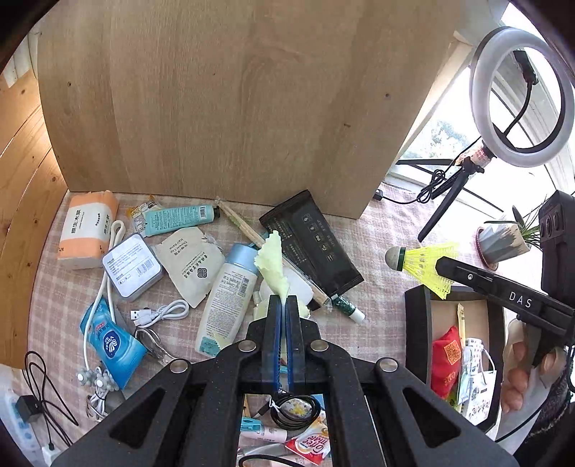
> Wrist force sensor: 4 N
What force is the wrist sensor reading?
4 N
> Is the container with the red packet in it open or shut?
It is open, with its contents showing.
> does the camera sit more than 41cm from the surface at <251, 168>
no
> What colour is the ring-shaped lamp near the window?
The ring-shaped lamp is white.
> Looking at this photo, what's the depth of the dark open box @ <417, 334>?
26.0cm
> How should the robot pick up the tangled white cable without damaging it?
Grip it gently and don't yank it.
